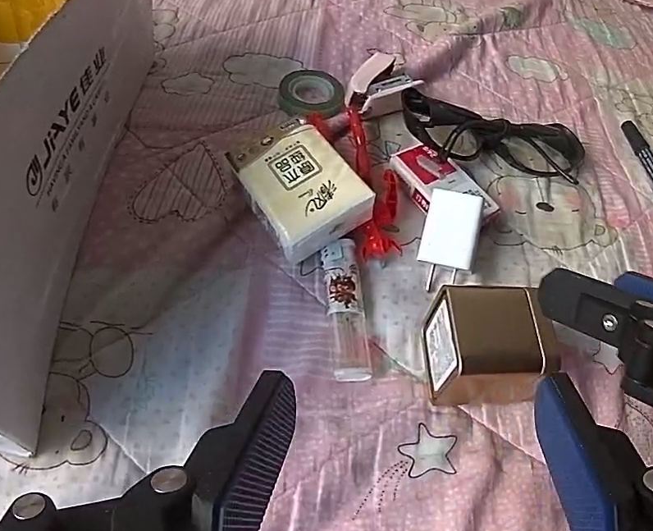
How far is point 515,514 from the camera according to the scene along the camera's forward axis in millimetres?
210

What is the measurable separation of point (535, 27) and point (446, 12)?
0.111 metres

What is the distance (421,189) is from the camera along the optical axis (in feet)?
1.006

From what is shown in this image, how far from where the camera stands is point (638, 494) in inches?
2.65

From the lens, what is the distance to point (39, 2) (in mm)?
313

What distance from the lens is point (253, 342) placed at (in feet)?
0.824

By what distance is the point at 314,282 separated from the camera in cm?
27.7

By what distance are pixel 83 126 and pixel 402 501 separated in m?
0.253

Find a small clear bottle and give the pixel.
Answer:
(349,315)

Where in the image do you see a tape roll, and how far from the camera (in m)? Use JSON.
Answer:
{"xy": [309, 90], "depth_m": 0.360}

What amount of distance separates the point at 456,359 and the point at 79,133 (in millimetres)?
227

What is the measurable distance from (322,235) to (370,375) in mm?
77

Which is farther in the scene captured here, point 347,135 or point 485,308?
point 347,135

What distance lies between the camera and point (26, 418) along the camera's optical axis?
199mm

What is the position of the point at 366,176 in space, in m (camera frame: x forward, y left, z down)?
(0.307, -0.024, -0.055)

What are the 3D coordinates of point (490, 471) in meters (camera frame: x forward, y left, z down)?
(0.221, -0.076, 0.101)

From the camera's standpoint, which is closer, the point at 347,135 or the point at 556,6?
the point at 347,135

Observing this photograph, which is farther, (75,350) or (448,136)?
(448,136)

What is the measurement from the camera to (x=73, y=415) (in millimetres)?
219
